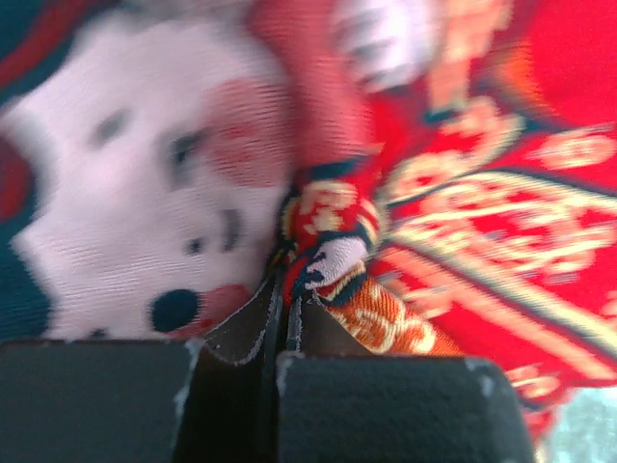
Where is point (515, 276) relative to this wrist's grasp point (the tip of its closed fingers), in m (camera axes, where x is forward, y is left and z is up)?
(0.013, -0.096, -0.001)

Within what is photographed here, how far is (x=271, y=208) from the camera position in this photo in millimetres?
133

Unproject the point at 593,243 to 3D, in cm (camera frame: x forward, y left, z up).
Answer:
(16.5, -12.7, -0.4)

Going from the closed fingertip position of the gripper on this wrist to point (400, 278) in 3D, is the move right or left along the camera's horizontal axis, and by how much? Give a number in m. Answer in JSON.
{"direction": "right", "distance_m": 0.044}

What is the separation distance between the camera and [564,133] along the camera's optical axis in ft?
0.54

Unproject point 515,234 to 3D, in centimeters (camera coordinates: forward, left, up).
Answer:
(16.3, -9.1, 0.0)

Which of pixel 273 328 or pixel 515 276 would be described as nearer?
pixel 273 328

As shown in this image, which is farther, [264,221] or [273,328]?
[264,221]

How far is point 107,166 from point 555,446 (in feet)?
1.21

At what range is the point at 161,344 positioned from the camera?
1.34 inches

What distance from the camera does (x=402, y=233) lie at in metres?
0.16

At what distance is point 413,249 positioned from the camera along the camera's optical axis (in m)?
0.16

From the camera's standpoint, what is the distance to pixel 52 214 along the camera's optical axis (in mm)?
109

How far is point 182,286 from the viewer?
0.13 meters

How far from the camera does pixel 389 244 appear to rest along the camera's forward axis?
0.16 metres

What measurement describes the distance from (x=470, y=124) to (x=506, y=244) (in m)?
0.05

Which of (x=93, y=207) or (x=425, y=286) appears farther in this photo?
(x=425, y=286)

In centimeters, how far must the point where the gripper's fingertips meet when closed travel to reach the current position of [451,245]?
6.9

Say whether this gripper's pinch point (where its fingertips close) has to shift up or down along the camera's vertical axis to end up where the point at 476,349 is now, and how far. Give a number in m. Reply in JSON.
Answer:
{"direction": "down", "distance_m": 0.032}

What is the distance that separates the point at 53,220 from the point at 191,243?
0.04 metres

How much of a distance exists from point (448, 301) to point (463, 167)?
5.6 cm

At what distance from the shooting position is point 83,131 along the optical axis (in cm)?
10.8

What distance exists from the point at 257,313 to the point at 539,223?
135 mm

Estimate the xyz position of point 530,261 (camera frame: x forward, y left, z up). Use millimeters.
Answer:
(164, -98, -12)

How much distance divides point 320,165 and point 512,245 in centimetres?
9.5
